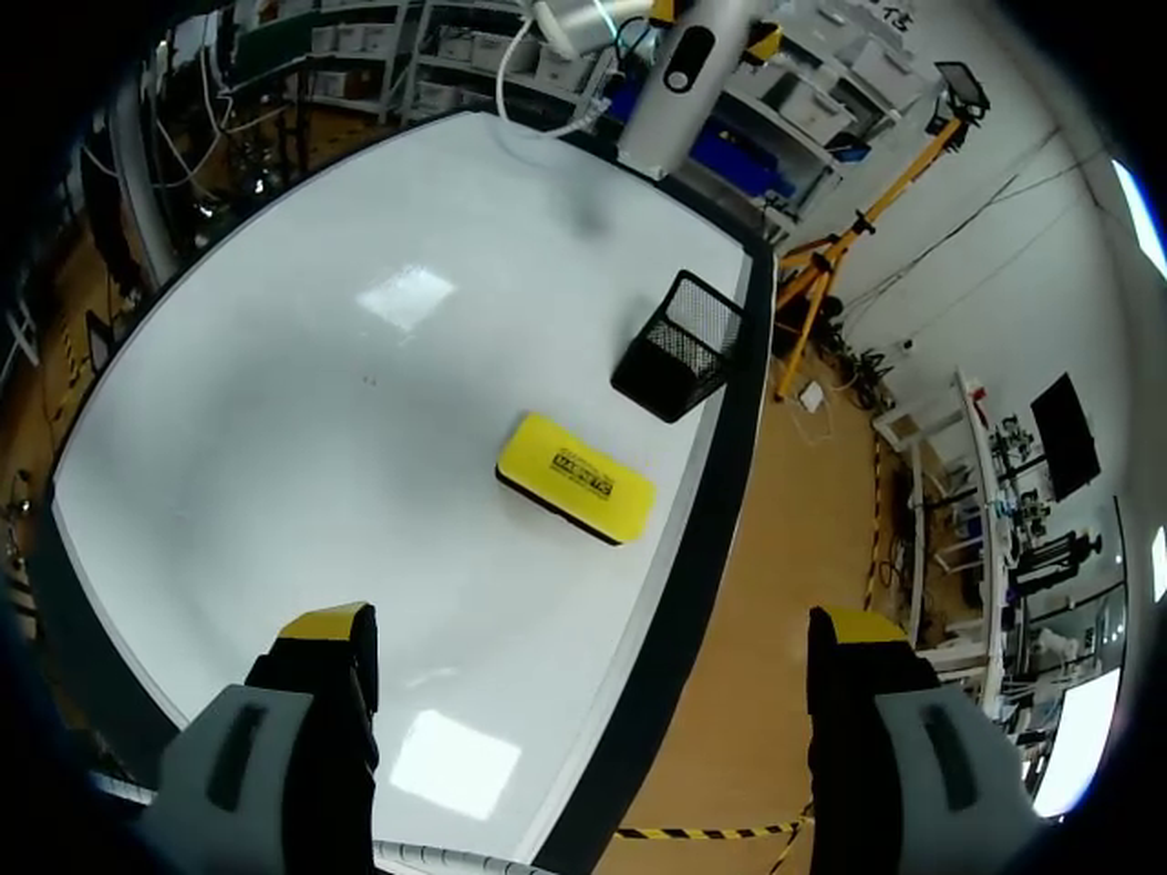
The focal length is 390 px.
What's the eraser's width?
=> 51 mm.
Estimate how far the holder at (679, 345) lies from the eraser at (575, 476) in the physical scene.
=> 120 mm.
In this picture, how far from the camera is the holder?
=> 268 mm.
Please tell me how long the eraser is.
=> 113 mm.
